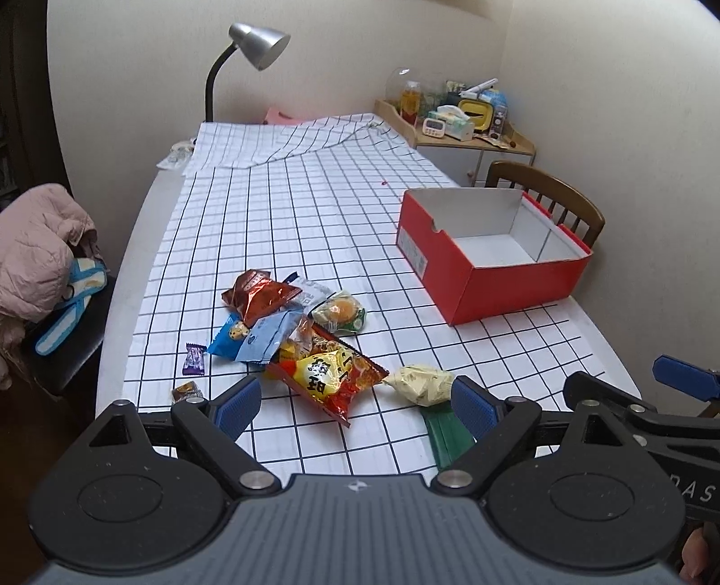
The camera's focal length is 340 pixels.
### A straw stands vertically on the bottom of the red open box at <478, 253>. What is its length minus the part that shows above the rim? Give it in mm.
105

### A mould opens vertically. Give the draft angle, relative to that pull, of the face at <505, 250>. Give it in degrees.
89

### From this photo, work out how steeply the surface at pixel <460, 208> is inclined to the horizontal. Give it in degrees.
86

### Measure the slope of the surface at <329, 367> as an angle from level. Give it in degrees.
10

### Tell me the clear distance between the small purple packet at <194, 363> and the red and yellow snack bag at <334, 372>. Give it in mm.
104

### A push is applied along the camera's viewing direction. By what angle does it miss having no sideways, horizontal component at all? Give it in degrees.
47

